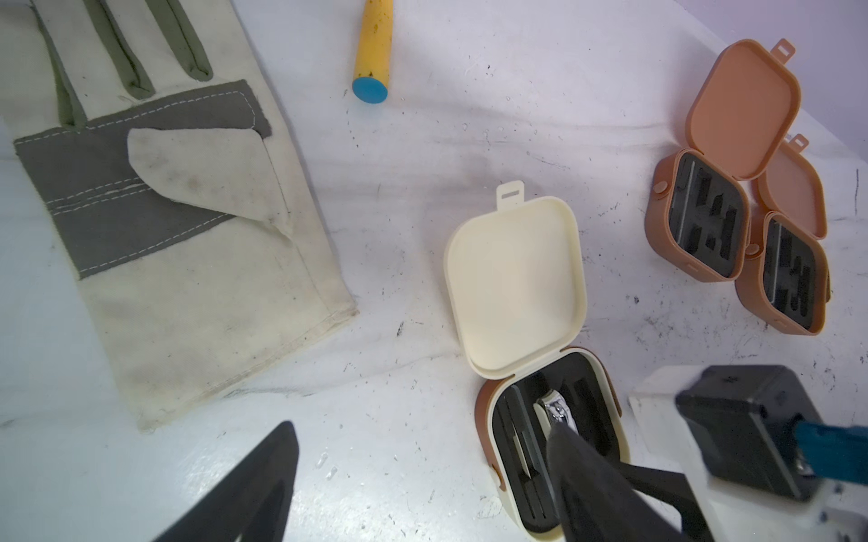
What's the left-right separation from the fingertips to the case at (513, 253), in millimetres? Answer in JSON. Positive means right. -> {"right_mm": 62}
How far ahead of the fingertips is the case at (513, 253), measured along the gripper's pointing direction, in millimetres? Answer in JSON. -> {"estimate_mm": 138}
